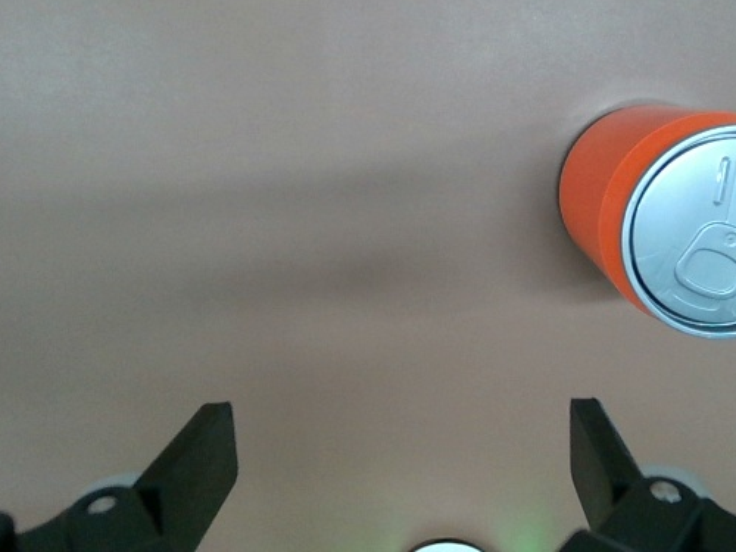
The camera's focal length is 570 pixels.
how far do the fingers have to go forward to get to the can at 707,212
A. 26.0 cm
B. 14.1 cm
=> A
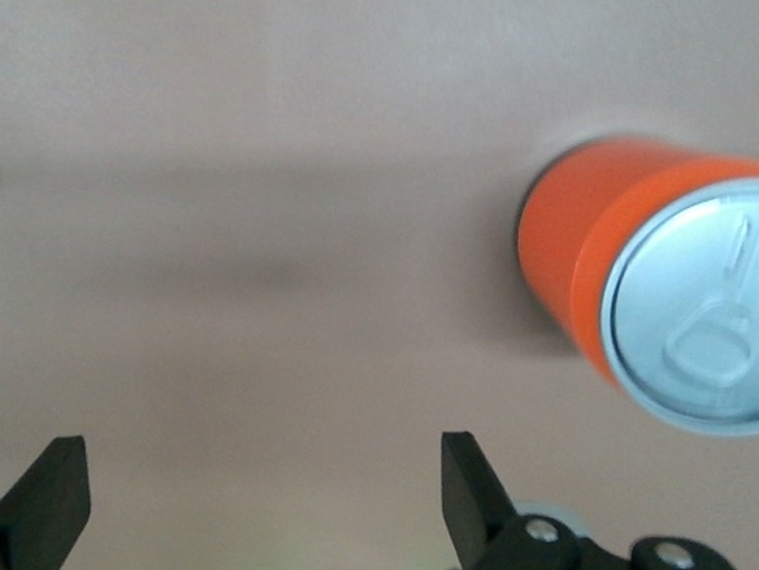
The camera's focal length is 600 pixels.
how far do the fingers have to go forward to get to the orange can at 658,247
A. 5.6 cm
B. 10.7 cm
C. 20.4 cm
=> C
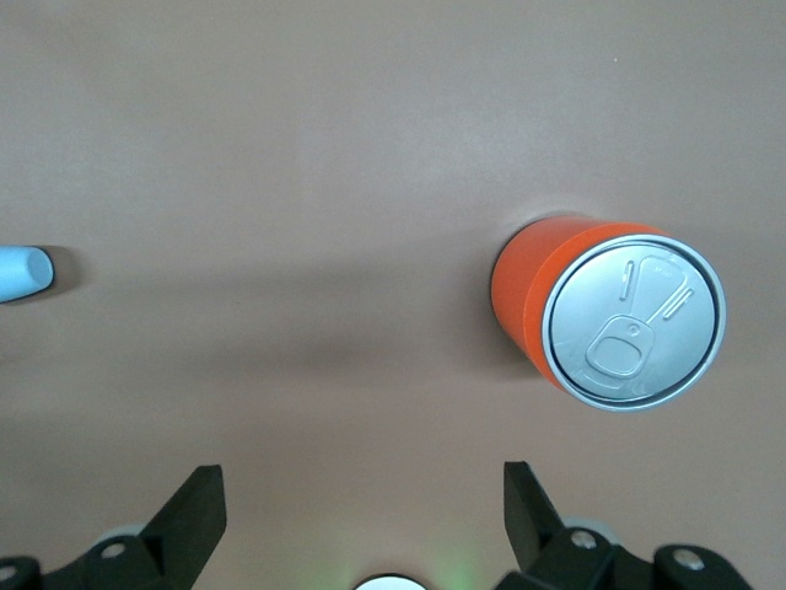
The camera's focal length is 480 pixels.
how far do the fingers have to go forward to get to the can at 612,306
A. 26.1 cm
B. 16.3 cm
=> A
